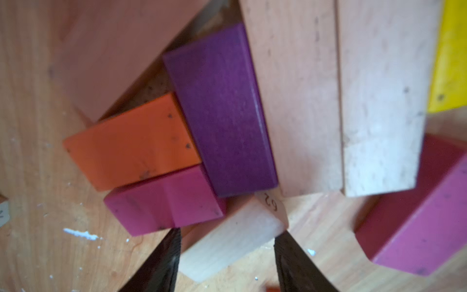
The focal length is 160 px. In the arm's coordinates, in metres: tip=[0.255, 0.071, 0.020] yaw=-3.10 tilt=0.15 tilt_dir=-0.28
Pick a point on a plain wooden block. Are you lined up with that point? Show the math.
Plain wooden block: at (227, 240)
Spot straight below the gripper: (230, 236)
Error right in the image ≈ -0.001 m
Error up in the image ≈ 0.007 m (measured in the arm's xy plane; from this camera angle, the point appears below the landing spot)
Image right, in the arm's axes = (cos(yaw), sin(yaw)) = (cos(-3.10), sin(-3.10)) = (-0.999, -0.042)
Image up, in the arm's axes = (-sin(yaw), cos(yaw)) = (0.042, -0.999)
Move = error right × image right + error up × image up = -0.001 × (-0.999, -0.042) + 0.007 × (0.042, -0.999) = (0.001, -0.007) m
Target = tip + move = (0.255, 0.071) + (0.001, -0.007) = (0.256, 0.064) m
Distance to move = √(0.001² + (-0.007)²) = 0.007 m
Lined up (within 0.02 m)? 0.007 < 0.02, so yes
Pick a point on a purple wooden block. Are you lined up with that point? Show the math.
Purple wooden block: at (220, 109)
Spot straight below the gripper: (230, 236)
Error right in the image ≈ -0.003 m
Error up in the image ≈ 0.071 m
Image right, in the arm's axes = (cos(yaw), sin(yaw)) = (cos(-3.10), sin(-3.10)) = (-0.999, -0.042)
Image up, in the arm's axes = (-sin(yaw), cos(yaw)) = (0.042, -0.999)
Move = error right × image right + error up × image up = -0.003 × (-0.999, -0.042) + 0.071 × (0.042, -0.999) = (0.006, -0.071) m
Target = tip + move = (0.255, 0.071) + (0.006, -0.071) = (0.261, 0.000) m
Distance to move = √(0.006² + (-0.071)²) = 0.071 m
Lined up (within 0.02 m)? 0.071 ≥ 0.02, so no
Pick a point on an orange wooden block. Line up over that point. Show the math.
Orange wooden block: at (131, 141)
Spot straight below the gripper: (230, 236)
Error right in the image ≈ -0.043 m
Error up in the image ≈ 0.057 m
Image right, in the arm's axes = (cos(yaw), sin(yaw)) = (cos(-3.10), sin(-3.10)) = (-0.999, -0.042)
Image up, in the arm's axes = (-sin(yaw), cos(yaw)) = (0.042, -0.999)
Move = error right × image right + error up × image up = -0.043 × (-0.999, -0.042) + 0.057 × (0.042, -0.999) = (0.045, -0.055) m
Target = tip + move = (0.255, 0.071) + (0.045, -0.055) = (0.300, 0.016) m
Distance to move = √(0.045² + (-0.055)²) = 0.071 m
Lined up before moving (within 0.02 m)? 0.071 ≥ 0.02, so no
